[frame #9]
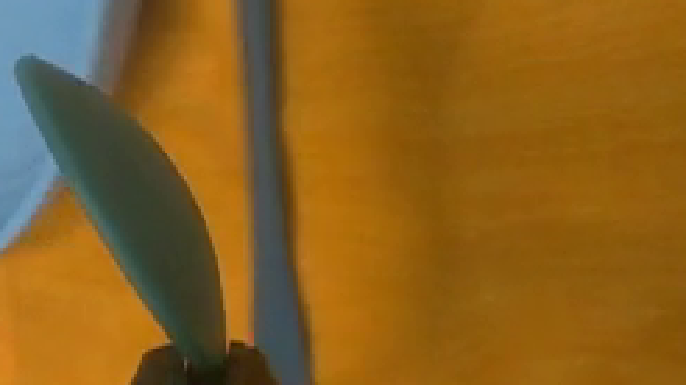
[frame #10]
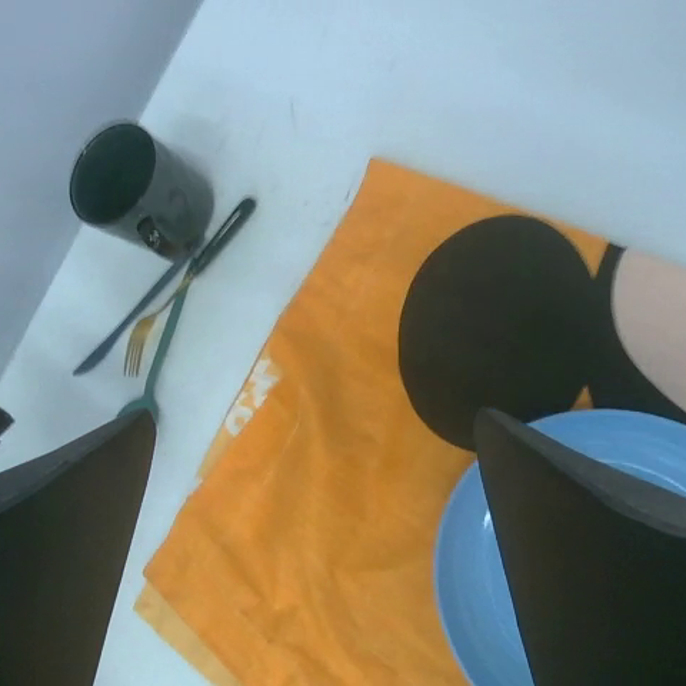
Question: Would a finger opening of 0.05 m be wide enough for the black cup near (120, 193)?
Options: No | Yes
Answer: No

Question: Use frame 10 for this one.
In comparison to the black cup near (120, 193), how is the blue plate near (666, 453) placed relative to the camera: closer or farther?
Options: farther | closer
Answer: closer

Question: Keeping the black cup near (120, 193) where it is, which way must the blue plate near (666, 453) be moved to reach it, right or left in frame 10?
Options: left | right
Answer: left

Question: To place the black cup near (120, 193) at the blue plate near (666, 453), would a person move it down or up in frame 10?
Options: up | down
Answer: down

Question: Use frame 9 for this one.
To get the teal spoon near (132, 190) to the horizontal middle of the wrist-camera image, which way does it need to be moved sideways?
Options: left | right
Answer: right

